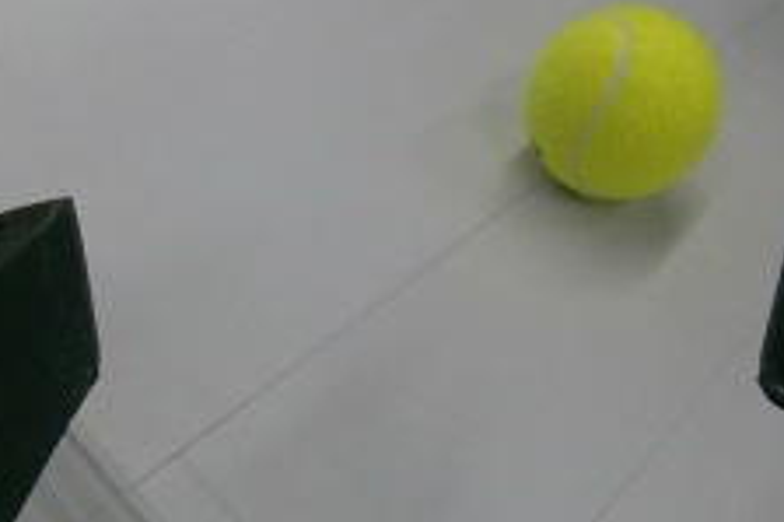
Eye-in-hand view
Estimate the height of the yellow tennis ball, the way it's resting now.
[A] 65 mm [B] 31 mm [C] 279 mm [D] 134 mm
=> [A]
